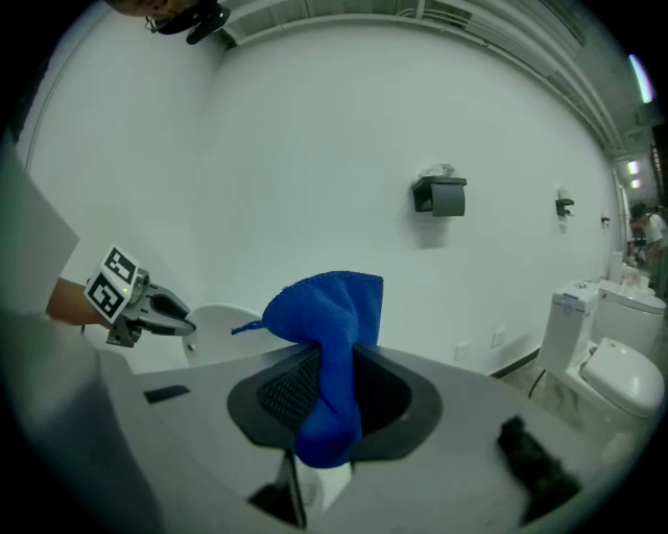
How far is it from the surface at (283, 369) over to the surface at (285, 154)? Use a full sentence.
=> The estimated distance from the surface at (285, 154) to the surface at (283, 369) is 73.2 centimeters.
Along the viewing direction, how far away is the surface at (477, 231)? Use a full sentence.
=> In camera coordinates, the surface at (477, 231) has a depth of 52.3 centimeters.
Who's closer to the camera, the surface at (426, 225) or the surface at (355, 299)? Use a full sentence.
=> When the surface at (426, 225) and the surface at (355, 299) are compared by distance to the camera, the closer is the surface at (355, 299).
Is the surface at (285, 154) at less than 30 centimeters from the camera?
=> No
what depth is the surface at (283, 369) at
Use a full sentence.
=> The image puts the surface at (283, 369) at a depth of 6.6 centimeters.
Give me the depth of the surface at (406, 153). Use a full sentence.
=> The surface at (406, 153) has a depth from the camera of 51.3 centimeters.
